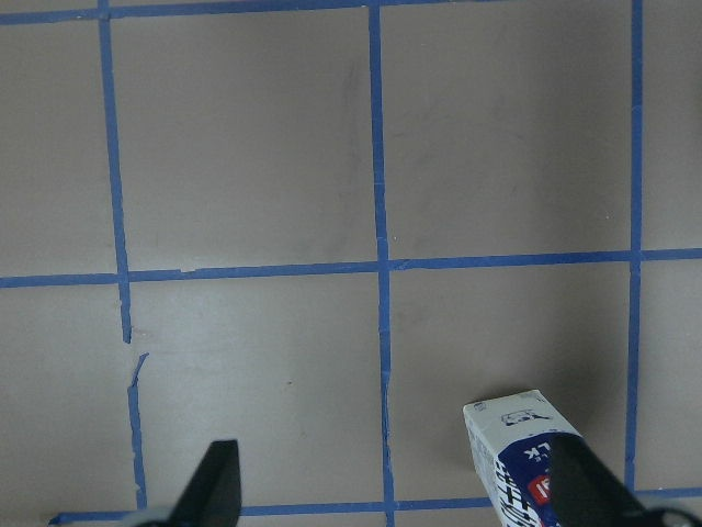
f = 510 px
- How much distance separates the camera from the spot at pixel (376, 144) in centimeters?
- 46.7 cm
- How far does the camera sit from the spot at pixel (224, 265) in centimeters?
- 47.9 cm
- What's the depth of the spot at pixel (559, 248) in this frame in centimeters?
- 47.8 cm
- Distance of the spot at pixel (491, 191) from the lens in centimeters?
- 47.2 cm
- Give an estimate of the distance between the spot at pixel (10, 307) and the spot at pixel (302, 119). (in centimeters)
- 33.0 cm
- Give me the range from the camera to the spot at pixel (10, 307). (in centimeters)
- 48.3 cm
